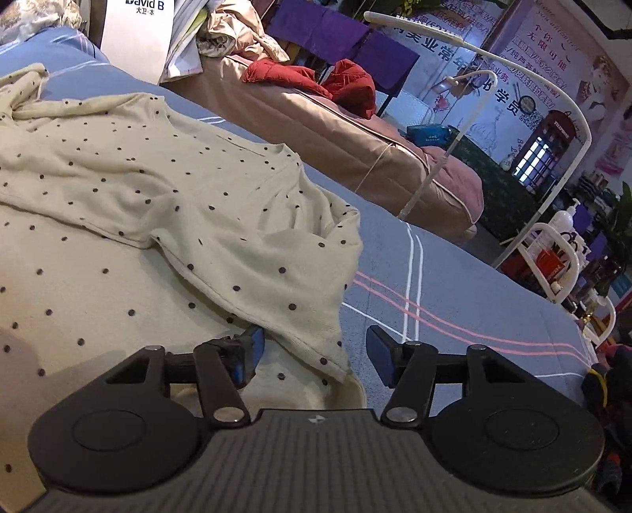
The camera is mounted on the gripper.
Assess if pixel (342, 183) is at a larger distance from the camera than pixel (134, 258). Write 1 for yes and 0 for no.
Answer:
1
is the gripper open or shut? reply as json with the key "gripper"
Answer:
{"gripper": "open"}
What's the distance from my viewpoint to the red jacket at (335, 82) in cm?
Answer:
102.5 cm
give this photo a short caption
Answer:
robot gripper over a polka dot garment on a blue sheet
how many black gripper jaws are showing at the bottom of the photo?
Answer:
two
